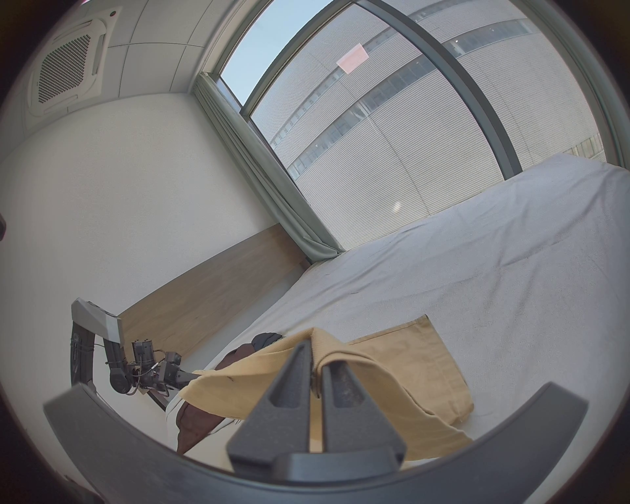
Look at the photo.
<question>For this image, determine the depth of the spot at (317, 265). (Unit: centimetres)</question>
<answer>135.6 cm.</answer>
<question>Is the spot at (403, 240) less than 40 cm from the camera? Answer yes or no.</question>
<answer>No.</answer>
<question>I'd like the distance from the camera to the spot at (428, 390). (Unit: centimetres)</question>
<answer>17.5 cm.</answer>
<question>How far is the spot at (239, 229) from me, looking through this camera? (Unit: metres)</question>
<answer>1.230 m.</answer>
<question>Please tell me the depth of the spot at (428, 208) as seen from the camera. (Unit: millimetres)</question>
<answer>981 mm.</answer>
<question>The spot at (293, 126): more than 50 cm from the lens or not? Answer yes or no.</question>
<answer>Yes.</answer>
